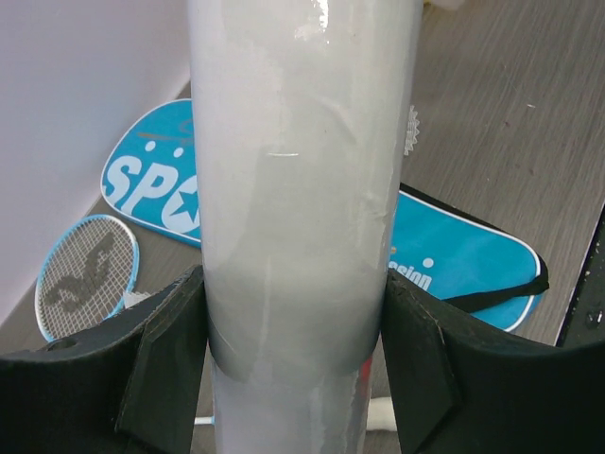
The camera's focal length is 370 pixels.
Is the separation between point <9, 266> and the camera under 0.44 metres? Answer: No.
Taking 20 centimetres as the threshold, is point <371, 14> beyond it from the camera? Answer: No.
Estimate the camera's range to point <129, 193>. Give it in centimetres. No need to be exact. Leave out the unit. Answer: 61
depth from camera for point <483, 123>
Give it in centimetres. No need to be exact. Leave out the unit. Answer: 45
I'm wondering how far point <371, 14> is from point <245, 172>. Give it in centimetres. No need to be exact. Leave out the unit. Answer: 5
